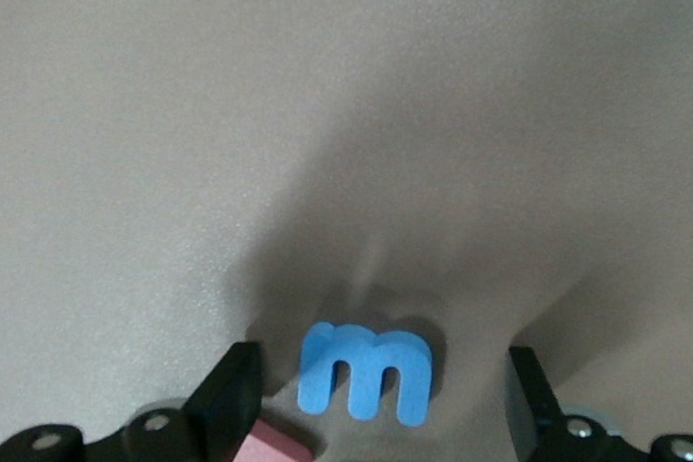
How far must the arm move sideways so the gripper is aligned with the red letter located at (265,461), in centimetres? For the red letter located at (265,461): 3.2 centimetres to the left.
